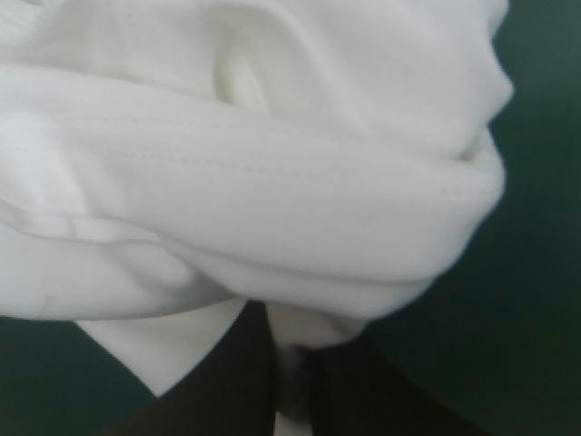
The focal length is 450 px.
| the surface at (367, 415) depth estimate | 64 millimetres |
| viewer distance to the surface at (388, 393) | 71 millimetres |
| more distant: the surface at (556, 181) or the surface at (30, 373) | The surface at (30, 373) |
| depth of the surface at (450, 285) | 108 millimetres |
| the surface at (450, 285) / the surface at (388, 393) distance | 45 millimetres |
